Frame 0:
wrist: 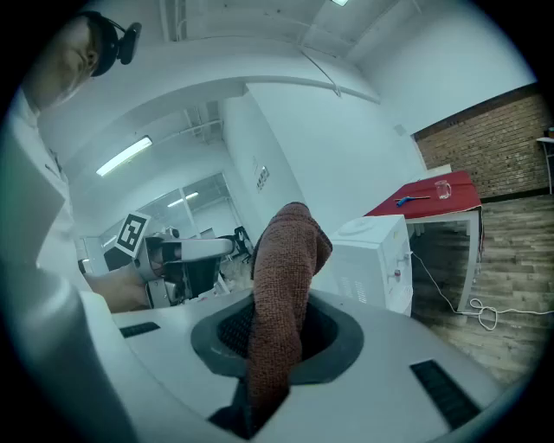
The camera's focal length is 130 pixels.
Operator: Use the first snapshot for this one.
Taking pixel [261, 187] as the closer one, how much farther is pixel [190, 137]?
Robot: 0.74 meters
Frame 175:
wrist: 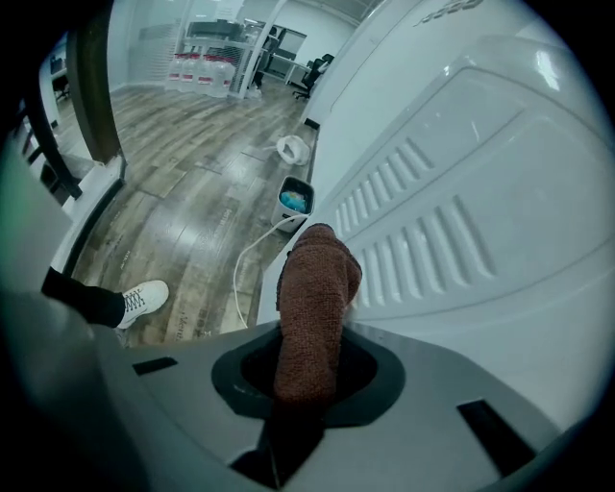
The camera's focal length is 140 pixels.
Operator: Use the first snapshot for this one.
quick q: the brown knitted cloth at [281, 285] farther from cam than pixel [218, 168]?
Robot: No
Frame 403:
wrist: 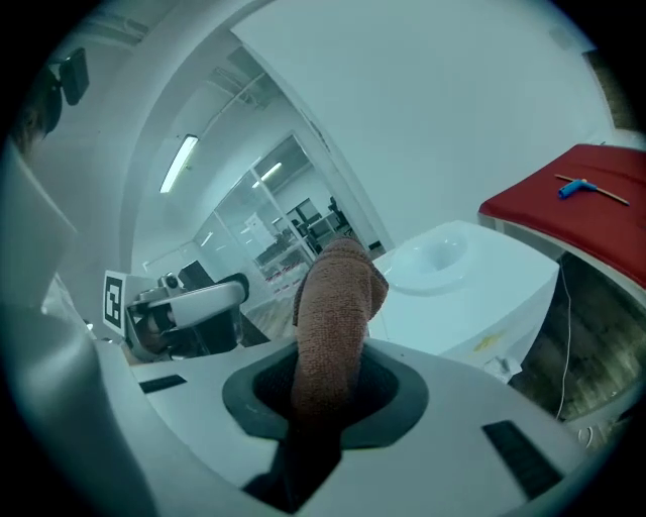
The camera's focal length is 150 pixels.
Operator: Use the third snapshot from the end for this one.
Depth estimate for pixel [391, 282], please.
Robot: 0.39 meters
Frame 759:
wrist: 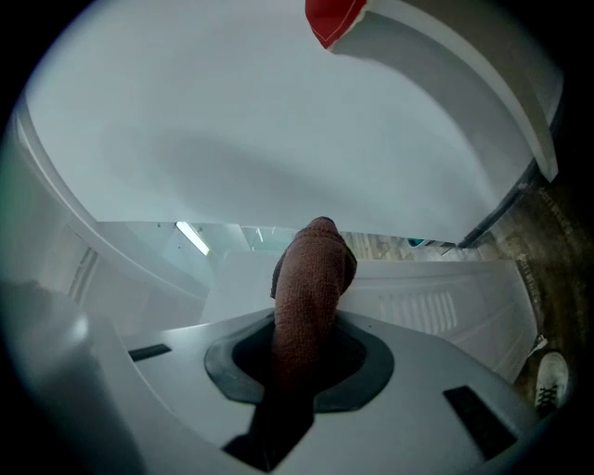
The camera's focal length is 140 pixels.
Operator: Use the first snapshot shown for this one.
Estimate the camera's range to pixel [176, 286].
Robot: 0.14 meters
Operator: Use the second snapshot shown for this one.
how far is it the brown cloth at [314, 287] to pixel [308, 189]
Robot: 0.78 meters
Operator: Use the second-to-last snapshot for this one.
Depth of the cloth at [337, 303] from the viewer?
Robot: 0.08 meters
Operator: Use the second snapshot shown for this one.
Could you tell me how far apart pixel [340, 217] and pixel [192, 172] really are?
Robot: 0.96 meters
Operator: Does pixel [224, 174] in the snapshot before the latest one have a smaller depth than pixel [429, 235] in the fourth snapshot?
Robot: No
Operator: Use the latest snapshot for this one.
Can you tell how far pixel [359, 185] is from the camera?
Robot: 0.26 meters
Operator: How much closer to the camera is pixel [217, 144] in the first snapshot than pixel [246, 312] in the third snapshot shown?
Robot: 1.17 meters
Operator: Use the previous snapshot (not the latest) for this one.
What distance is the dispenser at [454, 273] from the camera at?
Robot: 0.18 meters
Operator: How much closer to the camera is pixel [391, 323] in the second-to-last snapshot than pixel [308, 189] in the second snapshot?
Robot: 0.59 meters
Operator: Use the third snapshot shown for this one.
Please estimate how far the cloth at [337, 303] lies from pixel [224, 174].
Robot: 3.33 meters
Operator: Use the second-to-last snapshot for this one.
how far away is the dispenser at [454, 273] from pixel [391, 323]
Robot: 0.11 meters
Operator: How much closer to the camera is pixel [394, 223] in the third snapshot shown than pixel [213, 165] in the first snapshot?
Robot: 1.88 meters
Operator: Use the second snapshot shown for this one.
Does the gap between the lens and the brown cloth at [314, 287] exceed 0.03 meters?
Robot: Yes
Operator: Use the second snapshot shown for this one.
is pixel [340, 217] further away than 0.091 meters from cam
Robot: Yes
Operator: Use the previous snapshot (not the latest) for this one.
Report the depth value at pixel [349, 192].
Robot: 2.17 meters
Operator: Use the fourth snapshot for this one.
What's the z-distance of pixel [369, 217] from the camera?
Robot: 0.33 meters
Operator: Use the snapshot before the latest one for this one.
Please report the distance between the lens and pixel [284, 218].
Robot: 2.55 meters
